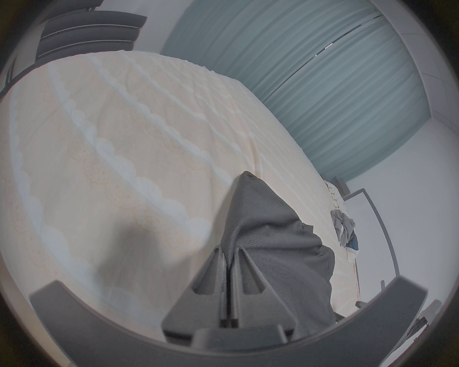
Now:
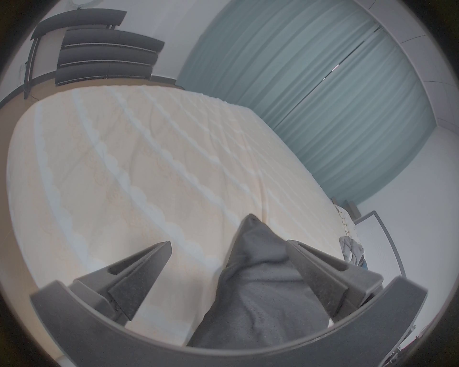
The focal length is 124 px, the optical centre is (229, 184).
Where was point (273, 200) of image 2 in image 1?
[267, 165]
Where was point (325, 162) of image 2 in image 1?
[316, 137]
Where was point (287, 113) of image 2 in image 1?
[277, 86]
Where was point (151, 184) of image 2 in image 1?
[122, 135]
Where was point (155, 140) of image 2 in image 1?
[130, 94]
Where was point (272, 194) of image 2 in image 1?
[265, 158]
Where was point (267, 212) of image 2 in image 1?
[261, 174]
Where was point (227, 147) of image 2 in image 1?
[214, 108]
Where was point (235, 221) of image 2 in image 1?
[226, 180]
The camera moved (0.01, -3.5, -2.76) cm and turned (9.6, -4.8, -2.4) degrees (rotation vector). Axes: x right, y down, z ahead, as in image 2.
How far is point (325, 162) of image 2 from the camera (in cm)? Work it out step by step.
In image 1: (316, 137)
Lens distortion: too large to triangulate
Depth ~ 130.3 cm
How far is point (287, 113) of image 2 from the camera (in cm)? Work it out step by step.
In image 1: (277, 86)
Lens distortion: too large to triangulate
Depth ~ 123.7 cm
